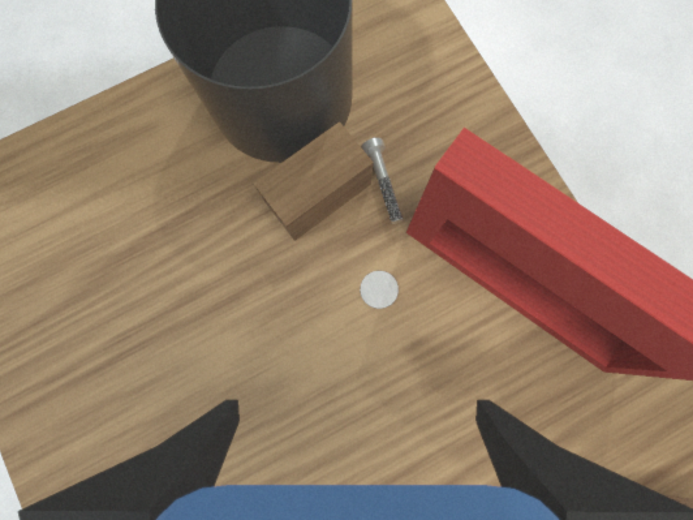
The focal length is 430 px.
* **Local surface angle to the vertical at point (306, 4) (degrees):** 0
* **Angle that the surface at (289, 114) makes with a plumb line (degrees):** 0
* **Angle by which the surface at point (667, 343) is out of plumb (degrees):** 0
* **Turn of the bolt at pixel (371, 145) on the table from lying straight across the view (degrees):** 73
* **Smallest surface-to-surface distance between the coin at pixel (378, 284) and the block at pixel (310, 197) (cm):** 4.6
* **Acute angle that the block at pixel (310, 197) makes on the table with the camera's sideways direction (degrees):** 37
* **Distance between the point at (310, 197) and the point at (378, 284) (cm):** 6.9
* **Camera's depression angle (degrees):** 78
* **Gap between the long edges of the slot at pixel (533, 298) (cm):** 5.0
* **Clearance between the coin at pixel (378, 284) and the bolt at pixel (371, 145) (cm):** 3.0
